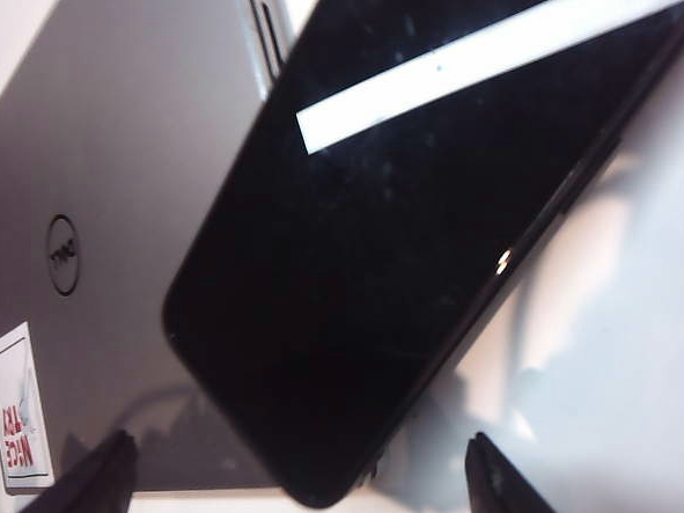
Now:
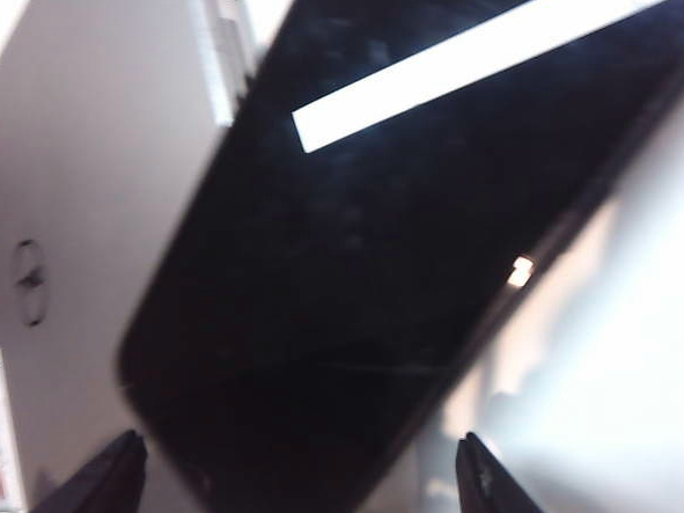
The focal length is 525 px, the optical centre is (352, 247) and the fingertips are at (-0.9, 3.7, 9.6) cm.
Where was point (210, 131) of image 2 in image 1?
[254, 104]
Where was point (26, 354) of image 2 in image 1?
[57, 324]
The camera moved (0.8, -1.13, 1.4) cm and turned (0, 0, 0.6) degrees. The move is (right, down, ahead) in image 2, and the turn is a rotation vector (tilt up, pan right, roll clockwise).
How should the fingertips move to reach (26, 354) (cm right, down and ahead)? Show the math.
Match in image 1: (57, 324)
Lens distortion: small
With the camera's turn undone = (57, 324) rotated by (0, 0, -0.6) degrees = (58, 327)
Parallax in x = 58 - 26 = 32 px
Pixels from centre = 58 - 352 = -294 px
Depth = (focal length * move right - pixels from centre * move ahead) / parallax = (525 * 0.8 - (-294) * 1.4) / 32 = (420 - (-411.6)) / 32 = 831.6 / 32 = 26.0 cm
Right of the camera = (x - centre x) * depth / focal length = (26 - 352) * 26.0 / 525 = -16.1 cm
Down from the camera = (y - centre y) * depth / focal length = (354 - 247) * 26.0 / 525 = 5.3 cm
From the fingertips = (right, down, depth) - fingertips = (-16.1, 5.3, 26.0) - (-0.9, 3.7, 9.6) = (-15.2, 1.6, 16.4) cm
Would closing now pinch that exact spot? no
